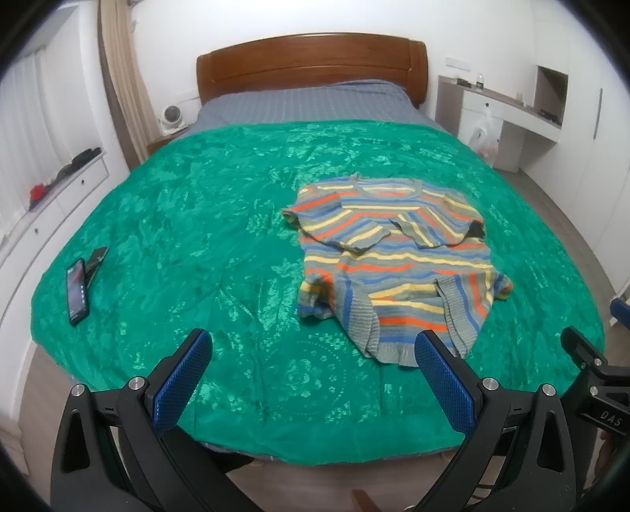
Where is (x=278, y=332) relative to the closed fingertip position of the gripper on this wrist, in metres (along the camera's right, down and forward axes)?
(-0.044, 0.059, 0.178)

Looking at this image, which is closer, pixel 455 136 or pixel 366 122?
pixel 366 122

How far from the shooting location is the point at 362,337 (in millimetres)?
272

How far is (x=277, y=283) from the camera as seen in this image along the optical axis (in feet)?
1.191

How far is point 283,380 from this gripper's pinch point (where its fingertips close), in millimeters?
180

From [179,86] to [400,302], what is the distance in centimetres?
242.6

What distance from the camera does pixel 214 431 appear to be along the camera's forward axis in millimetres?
237

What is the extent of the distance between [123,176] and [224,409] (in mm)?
2432

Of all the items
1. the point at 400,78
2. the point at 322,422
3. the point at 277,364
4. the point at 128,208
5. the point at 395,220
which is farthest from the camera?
the point at 400,78

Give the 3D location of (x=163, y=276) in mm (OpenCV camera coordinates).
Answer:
(-271, 28, 386)

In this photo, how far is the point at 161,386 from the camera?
2.59 inches

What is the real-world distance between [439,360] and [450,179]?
65.1cm

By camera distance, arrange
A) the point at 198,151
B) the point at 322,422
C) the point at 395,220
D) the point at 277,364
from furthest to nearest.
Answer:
the point at 198,151 → the point at 395,220 → the point at 277,364 → the point at 322,422

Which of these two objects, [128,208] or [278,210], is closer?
[278,210]

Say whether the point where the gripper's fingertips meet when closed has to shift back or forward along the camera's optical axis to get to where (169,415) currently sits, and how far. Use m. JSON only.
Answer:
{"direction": "back", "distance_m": 0.067}

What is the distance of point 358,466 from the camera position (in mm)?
218

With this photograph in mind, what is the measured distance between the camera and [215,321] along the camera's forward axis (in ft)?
1.058

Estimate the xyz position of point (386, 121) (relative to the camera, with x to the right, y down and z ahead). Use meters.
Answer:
(0.372, -0.700, 1.029)

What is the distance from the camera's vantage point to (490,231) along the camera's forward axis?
1.395ft

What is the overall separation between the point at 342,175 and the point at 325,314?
41.7 cm

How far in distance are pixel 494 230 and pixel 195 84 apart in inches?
92.14

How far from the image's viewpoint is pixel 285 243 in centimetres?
42.5

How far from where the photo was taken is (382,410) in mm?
236

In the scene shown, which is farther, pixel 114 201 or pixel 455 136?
pixel 455 136

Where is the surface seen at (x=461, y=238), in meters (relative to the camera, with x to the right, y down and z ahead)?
(0.285, -0.044, 0.399)

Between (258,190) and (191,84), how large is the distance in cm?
193.1

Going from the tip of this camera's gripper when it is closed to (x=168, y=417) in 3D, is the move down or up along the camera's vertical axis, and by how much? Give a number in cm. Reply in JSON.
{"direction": "down", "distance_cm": 2.1}
